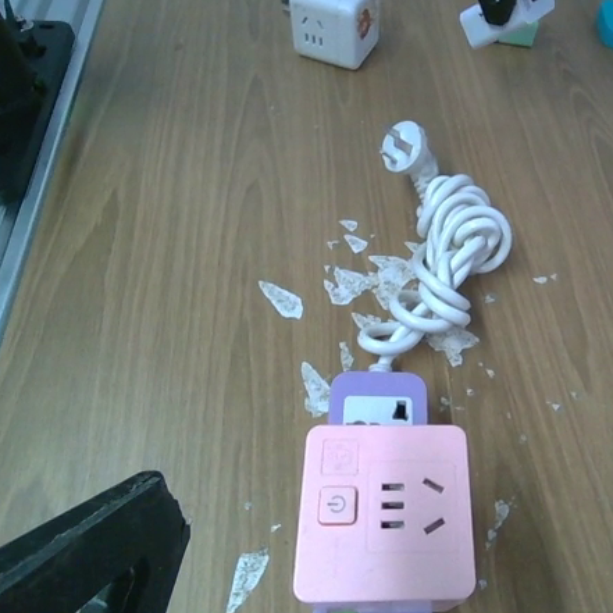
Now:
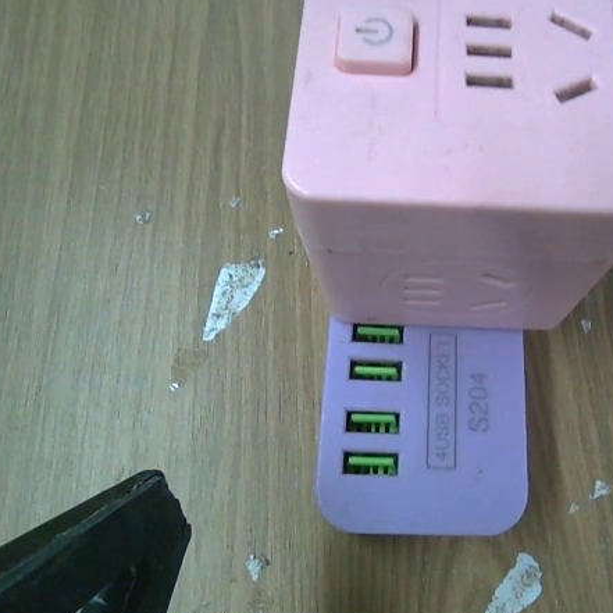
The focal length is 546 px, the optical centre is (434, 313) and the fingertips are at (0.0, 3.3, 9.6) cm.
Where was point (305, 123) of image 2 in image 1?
[303, 558]
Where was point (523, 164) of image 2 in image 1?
[407, 574]
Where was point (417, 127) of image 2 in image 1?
[357, 556]
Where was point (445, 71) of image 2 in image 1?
[371, 520]
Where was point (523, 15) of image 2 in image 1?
[410, 481]
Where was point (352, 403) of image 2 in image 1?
out of view
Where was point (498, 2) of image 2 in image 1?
[397, 474]
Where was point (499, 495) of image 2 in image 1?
out of view
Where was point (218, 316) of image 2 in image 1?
[237, 594]
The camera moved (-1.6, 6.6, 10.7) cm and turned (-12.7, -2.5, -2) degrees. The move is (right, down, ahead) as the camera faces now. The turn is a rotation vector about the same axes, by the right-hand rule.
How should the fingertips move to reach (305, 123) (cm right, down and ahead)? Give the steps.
Same point in image 1: (303, 558)
Lens distortion: small
Corrected for the turn = (303, 558) rotated by (12.7, 2.5, 2) degrees = (330, 418)
Disparity in y = 418 - 123 = 295 px
Pixels from centre = 418 - 313 = 105 px
Depth = (focal length * move down - pixels from centre * move ahead) / disparity = (546 * 6.6 - 105 * 10.7) / 295 = (3603.6 - 1123.5) / 295 = 2480.1 / 295 = 8.4 cm
Right of the camera = (x - centre x) * depth / focal length = (305 - 434) * 8.4 / 546 = -2.0 cm
Down from the camera = (y - centre y) * depth / focal length = (123 - 313) * 8.4 / 546 = -2.9 cm
From the fingertips = (right, down, depth) - fingertips = (-2.0, -2.9, 8.4) - (0.0, 3.3, 9.6) = (-2.0, -6.2, -1.2) cm
If I closed now, would that point be between the fingertips? no
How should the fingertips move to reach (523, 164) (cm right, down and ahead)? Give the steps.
Same point in image 1: (407, 574)
Lens distortion: small
Corrected for the turn = (407, 574) rotated by (12.7, 2.5, 2) degrees = (426, 437)
Disparity in y = 437 - 164 = 273 px
Pixels from centre = 437 - 313 = 124 px
Depth = (focal length * move down - pixels from centre * move ahead) / disparity = (546 * 6.6 - 124 * 10.7) / 273 = (3603.6 - 1326.8) / 273 = 2276.8 / 273 = 8.3 cm
Right of the camera = (x - centre x) * depth / focal length = (523 - 434) * 8.3 / 546 = 1.4 cm
Down from the camera = (y - centre y) * depth / focal length = (164 - 313) * 8.3 / 546 = -2.3 cm
From the fingertips = (right, down, depth) - fingertips = (1.4, -2.3, 8.3) - (0.0, 3.3, 9.6) = (1.4, -5.6, -1.3) cm
If I closed now, would that point be between the fingertips? no
